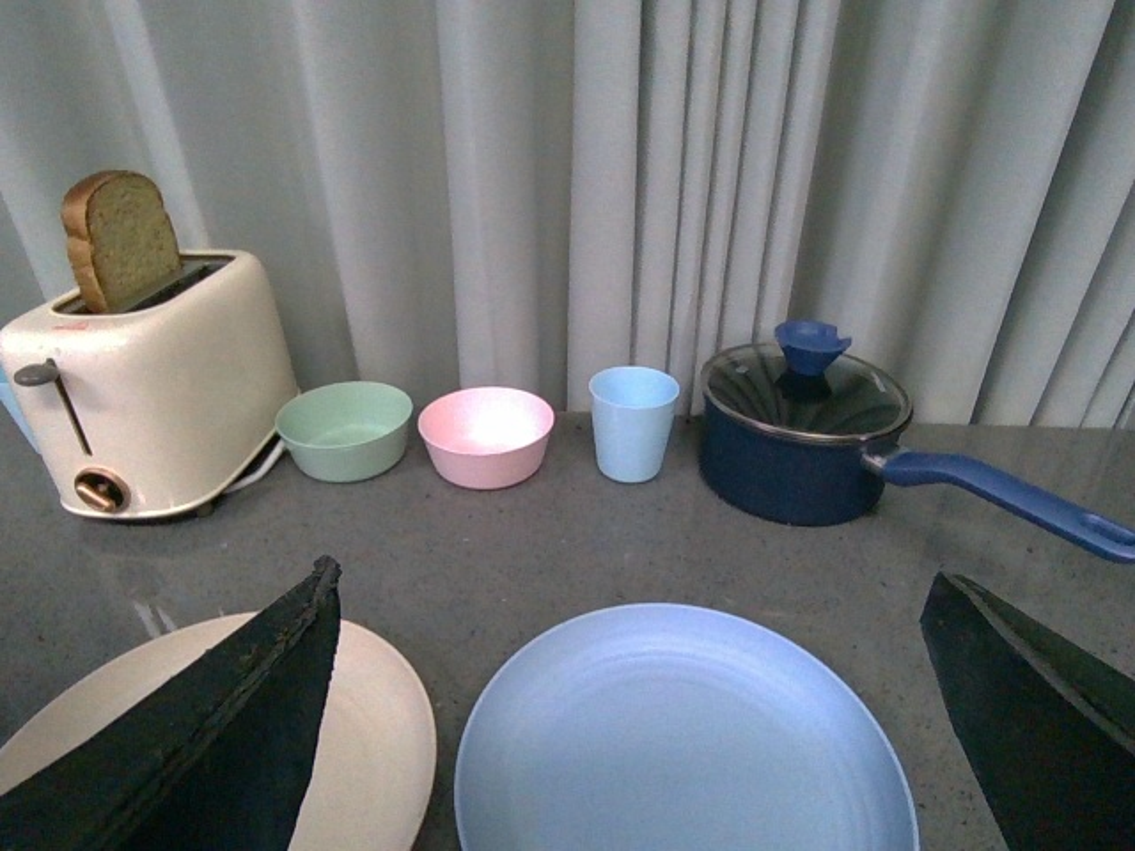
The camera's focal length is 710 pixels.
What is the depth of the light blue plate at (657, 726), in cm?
37.8
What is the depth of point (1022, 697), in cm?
8.1
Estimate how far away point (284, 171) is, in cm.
64.2
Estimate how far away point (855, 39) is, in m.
0.568
